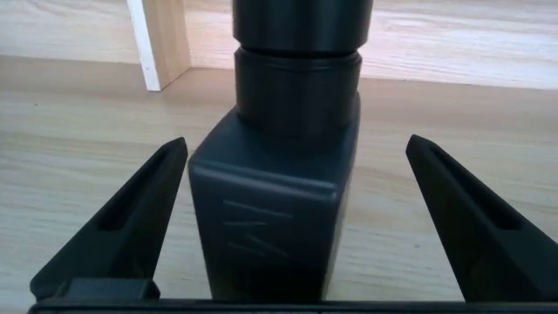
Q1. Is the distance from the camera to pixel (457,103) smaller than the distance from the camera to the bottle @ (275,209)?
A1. no

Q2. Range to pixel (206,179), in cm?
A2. 6.1 centimeters.

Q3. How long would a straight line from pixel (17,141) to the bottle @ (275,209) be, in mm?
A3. Roughly 312 millimeters.

